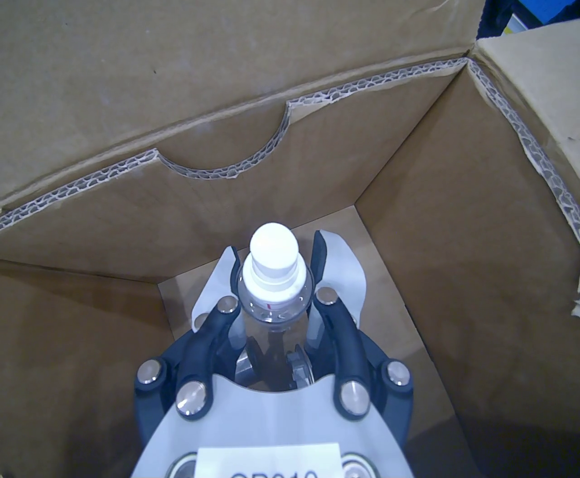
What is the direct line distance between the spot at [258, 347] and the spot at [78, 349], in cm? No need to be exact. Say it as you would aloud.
Thirteen centimetres.
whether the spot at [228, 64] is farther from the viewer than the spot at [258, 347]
No.
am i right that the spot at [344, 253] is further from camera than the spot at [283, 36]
Yes.
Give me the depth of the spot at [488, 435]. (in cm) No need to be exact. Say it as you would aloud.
Sixteen centimetres.
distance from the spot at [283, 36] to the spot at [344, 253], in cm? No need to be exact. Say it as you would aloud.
Nine centimetres.
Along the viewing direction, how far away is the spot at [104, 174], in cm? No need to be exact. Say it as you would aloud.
Eight centimetres.
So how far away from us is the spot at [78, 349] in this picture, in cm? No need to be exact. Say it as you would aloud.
Eleven centimetres.
